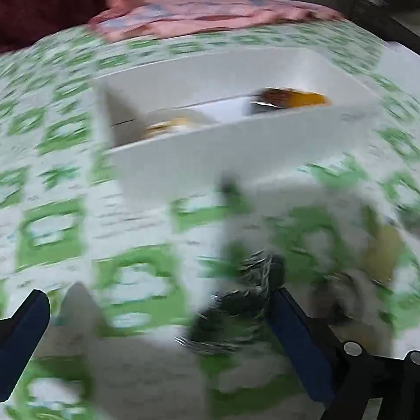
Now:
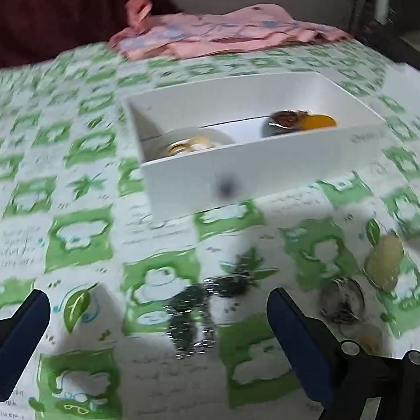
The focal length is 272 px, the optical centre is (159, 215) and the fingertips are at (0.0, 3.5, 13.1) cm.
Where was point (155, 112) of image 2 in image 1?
[129, 94]
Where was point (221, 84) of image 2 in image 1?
[202, 62]
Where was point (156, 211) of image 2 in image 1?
[130, 202]
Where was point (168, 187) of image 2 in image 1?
[142, 174]
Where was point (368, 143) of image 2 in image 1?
[362, 123]
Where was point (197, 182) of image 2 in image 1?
[174, 168]
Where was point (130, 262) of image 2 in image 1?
[102, 258]
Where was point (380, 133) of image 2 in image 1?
[374, 112]
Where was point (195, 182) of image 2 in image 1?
[172, 168]
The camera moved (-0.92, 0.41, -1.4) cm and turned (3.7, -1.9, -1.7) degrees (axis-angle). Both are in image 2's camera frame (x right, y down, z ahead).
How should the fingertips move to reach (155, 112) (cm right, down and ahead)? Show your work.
Match in image 1: (129, 94)
Lens distortion: too large to triangulate
Estimated depth: about 20.9 cm
Right of the camera: about -0.3 cm
Down from the camera: about -8.3 cm
From the fingertips = (right, down, depth) - fingertips = (-0.3, -8.3, 20.9) - (0.0, 3.5, 13.1) = (-0.3, -11.8, 7.8) cm
If I closed now, would that point be between the fingertips? no
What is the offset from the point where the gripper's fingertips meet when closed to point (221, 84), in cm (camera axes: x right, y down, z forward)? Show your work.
Match in image 1: (202, 62)
Lens distortion: too large to triangulate
Estimated depth: about 20.0 cm
Right of the camera: about 5.0 cm
Down from the camera: about -10.7 cm
From the fingertips = (right, down, depth) - fingertips = (5.0, -10.7, 20.0) - (0.0, 3.5, 13.1) = (5.0, -14.2, 6.9) cm
If I closed now, would that point be between the fingertips? no
